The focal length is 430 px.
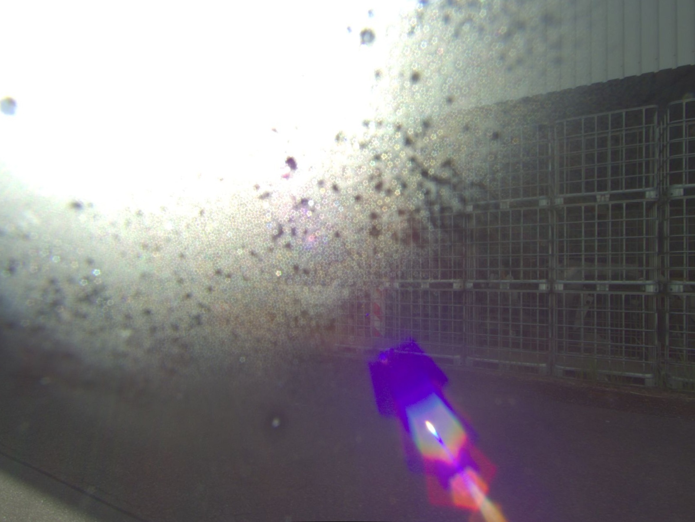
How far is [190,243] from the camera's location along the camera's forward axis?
1284cm

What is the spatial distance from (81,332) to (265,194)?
9804mm

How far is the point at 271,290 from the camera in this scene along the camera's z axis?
12.8 meters

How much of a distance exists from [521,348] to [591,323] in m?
1.19

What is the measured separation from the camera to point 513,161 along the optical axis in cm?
707

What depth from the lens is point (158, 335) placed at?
994 centimetres

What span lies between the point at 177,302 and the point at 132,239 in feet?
77.8

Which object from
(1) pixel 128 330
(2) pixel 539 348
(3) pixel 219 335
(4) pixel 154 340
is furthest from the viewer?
(1) pixel 128 330

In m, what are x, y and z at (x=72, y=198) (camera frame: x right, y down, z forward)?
(-14.05, -3.06, 21.57)

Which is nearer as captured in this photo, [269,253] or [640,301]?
[640,301]

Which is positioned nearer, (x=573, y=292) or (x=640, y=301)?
(x=573, y=292)

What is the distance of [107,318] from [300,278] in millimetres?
5889

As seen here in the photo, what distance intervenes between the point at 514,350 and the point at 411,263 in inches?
90.3

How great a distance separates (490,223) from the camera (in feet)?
20.7

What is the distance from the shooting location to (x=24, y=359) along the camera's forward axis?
7288 millimetres

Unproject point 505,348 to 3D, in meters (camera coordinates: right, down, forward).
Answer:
(2.72, 1.45, 7.39)

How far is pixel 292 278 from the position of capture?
1306 centimetres

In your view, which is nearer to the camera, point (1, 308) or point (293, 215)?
point (1, 308)

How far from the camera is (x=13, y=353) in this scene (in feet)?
25.8

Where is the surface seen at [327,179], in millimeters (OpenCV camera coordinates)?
(-666, -2519, 13765)

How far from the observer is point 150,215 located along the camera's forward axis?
24.4m

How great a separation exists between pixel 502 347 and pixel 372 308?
255cm

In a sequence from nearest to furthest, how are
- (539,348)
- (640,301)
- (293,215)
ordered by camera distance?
(640,301)
(539,348)
(293,215)
